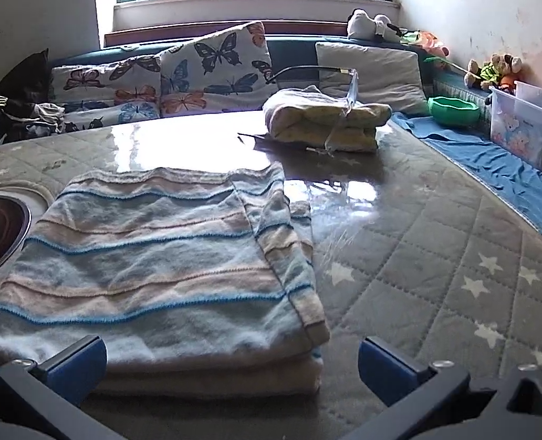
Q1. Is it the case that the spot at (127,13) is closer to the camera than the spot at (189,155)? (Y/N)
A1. N

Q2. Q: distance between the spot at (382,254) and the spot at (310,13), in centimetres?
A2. around 275.4 centimeters

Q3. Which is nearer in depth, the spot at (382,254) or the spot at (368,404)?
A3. the spot at (368,404)

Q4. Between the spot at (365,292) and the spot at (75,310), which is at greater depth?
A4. the spot at (365,292)

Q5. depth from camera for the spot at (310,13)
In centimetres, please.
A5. around 256.1 centimeters

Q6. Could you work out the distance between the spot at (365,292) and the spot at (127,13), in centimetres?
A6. around 276.2 centimeters

